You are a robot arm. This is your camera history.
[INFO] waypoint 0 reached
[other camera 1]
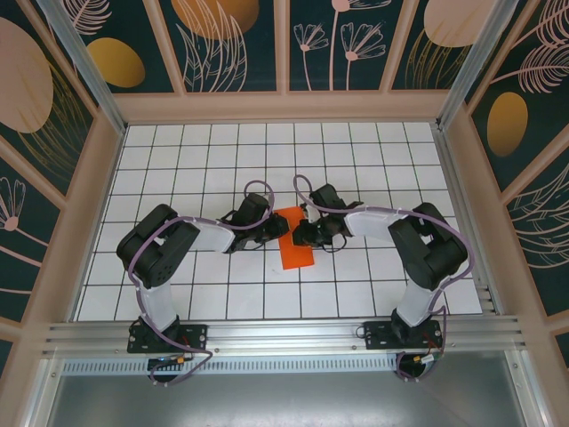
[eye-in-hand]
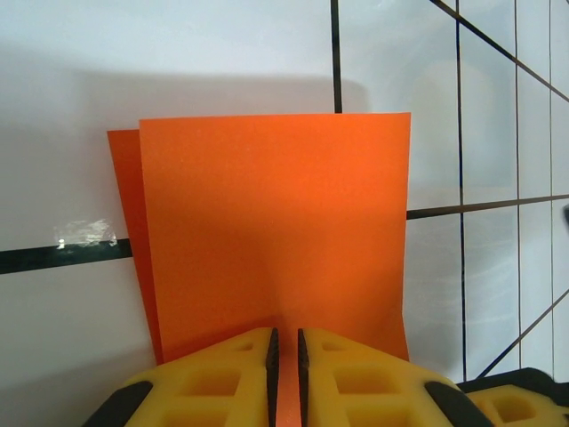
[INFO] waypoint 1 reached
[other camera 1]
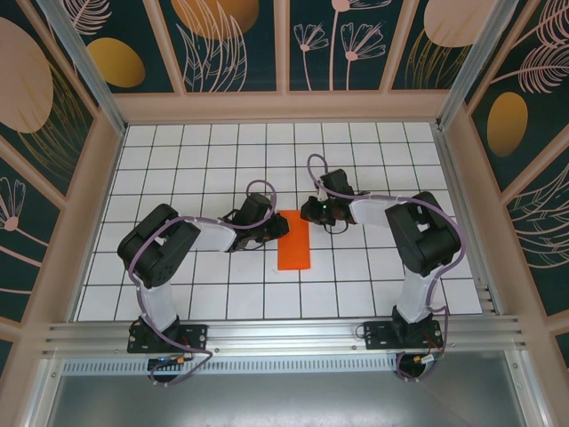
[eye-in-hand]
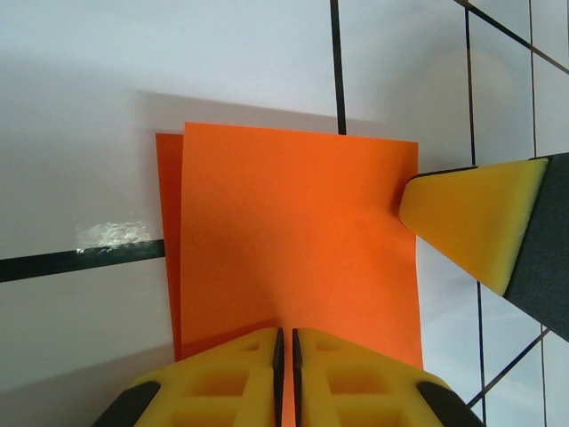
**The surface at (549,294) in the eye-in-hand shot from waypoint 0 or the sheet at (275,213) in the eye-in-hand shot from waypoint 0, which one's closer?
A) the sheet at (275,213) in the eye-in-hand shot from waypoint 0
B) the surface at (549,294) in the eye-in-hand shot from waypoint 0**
A)

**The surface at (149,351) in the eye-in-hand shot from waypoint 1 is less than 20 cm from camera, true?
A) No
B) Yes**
B)

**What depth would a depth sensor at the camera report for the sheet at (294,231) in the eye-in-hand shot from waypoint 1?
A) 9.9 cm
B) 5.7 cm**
A)

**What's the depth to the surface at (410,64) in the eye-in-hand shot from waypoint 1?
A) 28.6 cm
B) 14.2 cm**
B)

